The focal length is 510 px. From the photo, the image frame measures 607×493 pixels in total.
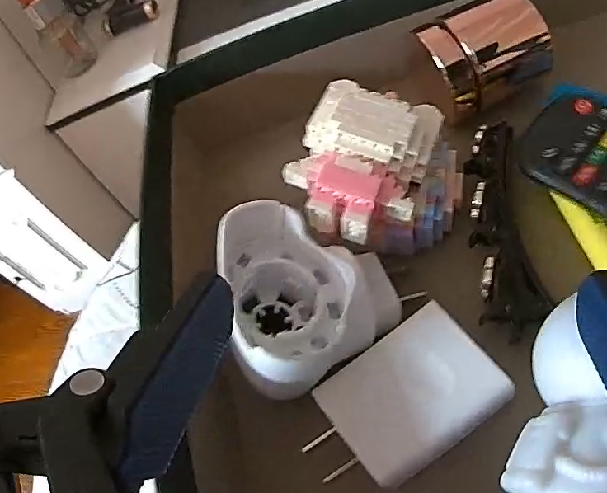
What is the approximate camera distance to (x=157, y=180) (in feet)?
0.63

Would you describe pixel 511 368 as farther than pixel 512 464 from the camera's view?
Yes

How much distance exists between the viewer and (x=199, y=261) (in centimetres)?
19.5

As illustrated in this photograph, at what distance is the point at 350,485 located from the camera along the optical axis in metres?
0.15

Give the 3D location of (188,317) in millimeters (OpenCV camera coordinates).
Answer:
(-23, 15, 100)

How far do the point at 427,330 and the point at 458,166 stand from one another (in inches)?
3.16

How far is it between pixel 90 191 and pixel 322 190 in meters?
0.98

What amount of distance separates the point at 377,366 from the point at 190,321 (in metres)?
0.07

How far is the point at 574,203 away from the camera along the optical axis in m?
0.16

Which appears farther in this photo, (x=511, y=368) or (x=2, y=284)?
(x=2, y=284)

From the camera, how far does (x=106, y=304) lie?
0.23m

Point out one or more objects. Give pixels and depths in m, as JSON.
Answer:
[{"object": "white charger", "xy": [414, 392], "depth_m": 0.142}, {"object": "black toy train", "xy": [494, 224], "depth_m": 0.170}, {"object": "green-rimmed tray", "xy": [155, 176], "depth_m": 0.190}]

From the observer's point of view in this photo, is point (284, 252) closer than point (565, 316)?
No

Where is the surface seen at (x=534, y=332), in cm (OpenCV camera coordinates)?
(7.5, 3.1, 15.6)

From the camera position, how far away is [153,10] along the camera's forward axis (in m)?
0.91

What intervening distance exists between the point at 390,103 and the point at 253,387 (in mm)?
109

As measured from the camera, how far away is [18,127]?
2.694 ft

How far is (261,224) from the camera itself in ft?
0.51
